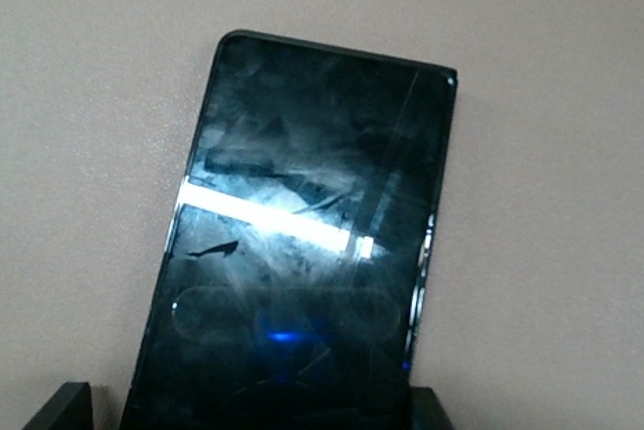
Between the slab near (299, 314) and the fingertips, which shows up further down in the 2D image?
The fingertips
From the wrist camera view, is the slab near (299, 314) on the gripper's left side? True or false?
False
